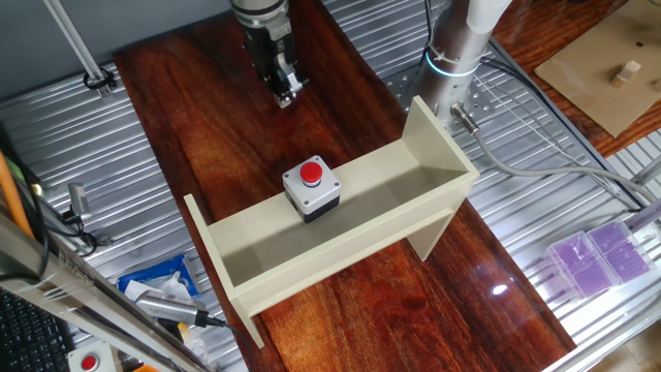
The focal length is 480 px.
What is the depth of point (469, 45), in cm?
99.6
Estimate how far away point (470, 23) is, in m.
0.937
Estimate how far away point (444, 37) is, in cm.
100.5
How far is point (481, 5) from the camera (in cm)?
88.5
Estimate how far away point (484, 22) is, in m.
0.938
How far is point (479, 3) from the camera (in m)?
0.880
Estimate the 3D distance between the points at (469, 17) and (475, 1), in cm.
4.5
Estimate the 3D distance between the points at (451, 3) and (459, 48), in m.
0.098
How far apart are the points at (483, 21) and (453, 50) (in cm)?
9.5
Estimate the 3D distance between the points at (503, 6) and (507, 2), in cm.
1.0
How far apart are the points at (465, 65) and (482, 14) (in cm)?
15.2
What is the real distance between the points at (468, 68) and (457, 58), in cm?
5.0
